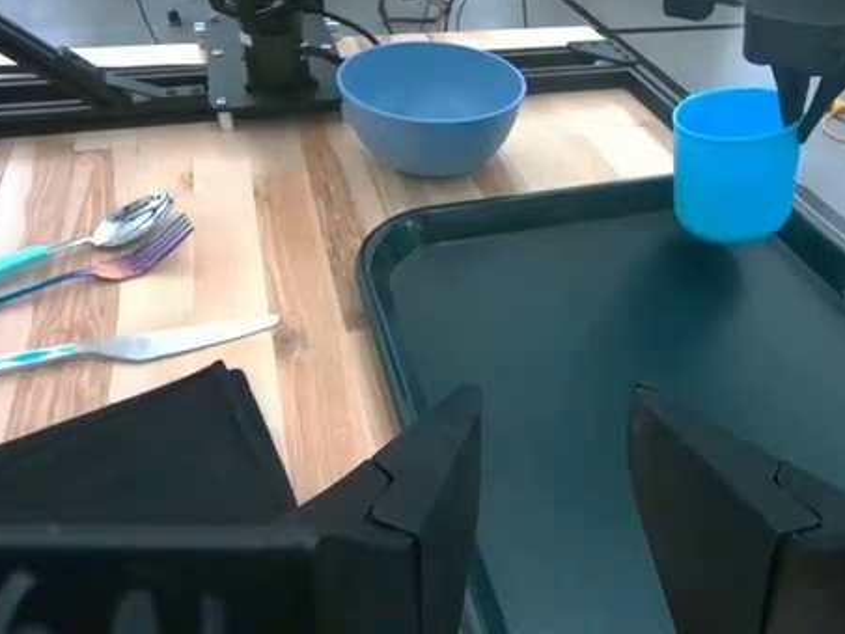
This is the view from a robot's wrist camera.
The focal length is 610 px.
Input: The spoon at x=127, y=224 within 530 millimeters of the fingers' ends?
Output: yes
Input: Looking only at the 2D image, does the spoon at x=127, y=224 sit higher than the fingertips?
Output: Yes.
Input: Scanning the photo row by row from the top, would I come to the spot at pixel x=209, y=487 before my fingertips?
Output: No.
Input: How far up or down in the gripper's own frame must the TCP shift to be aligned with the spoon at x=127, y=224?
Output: The up/down offset of the spoon at x=127, y=224 from the tool axis, in gripper coordinates, is 3.9 centimeters down.
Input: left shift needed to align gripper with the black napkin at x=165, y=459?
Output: yes
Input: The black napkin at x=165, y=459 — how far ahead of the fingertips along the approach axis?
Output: About 15.4 centimeters, forward only.
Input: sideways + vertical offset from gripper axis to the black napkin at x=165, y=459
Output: It's 17.5 centimeters to the left and 12.2 centimeters down in the gripper's frame.
